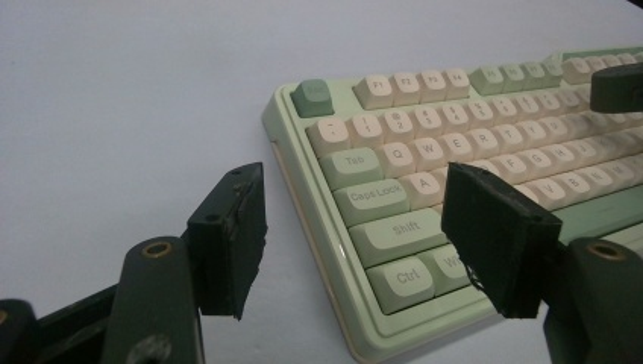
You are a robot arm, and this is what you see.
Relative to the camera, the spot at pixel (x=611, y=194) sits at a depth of 17.5 cm.
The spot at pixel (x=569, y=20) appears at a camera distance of 40.1 cm.
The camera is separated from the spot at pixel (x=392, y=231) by 13.5 cm.
